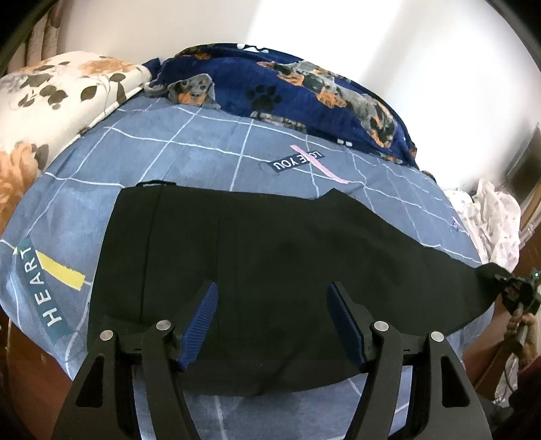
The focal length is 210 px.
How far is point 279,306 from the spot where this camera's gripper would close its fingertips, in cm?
5.4

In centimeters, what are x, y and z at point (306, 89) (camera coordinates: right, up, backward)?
(8.3, 33.0, -40.6)

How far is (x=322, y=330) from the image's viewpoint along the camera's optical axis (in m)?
0.17

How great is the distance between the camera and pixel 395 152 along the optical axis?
0.54 m

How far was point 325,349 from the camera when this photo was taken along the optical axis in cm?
16.0

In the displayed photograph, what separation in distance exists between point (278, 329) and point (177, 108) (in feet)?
1.48

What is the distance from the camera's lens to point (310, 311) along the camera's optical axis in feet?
0.59

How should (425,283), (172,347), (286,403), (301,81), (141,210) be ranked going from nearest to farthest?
(172,347) → (286,403) → (141,210) → (425,283) → (301,81)

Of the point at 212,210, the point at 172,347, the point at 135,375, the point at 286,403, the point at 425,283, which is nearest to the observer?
the point at 172,347

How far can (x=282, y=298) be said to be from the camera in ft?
0.59

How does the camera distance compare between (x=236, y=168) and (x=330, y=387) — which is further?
(x=236, y=168)

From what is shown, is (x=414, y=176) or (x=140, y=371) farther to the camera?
(x=414, y=176)

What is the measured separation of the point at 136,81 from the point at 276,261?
56.1cm

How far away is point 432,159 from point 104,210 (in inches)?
45.44

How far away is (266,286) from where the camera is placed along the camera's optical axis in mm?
180

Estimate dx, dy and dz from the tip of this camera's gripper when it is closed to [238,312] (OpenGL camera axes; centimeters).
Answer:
(-2.6, -3.2, -2.6)

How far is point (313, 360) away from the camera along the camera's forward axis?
149 mm

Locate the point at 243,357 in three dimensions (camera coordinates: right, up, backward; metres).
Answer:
(-0.021, -0.097, -0.135)

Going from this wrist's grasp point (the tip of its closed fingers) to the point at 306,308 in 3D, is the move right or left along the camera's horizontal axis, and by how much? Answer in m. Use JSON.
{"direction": "right", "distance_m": 0.034}

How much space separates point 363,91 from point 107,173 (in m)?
0.69

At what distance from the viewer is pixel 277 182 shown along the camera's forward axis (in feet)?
1.00

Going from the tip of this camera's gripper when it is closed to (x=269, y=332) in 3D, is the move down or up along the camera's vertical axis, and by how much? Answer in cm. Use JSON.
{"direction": "down", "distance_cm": 4.9}

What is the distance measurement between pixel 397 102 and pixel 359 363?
2.722ft

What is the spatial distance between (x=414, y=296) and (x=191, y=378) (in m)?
0.29

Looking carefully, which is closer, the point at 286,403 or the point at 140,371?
the point at 140,371

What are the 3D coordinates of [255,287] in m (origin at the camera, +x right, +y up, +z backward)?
(-0.014, -0.050, -0.175)

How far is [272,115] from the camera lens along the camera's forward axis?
42.0 cm
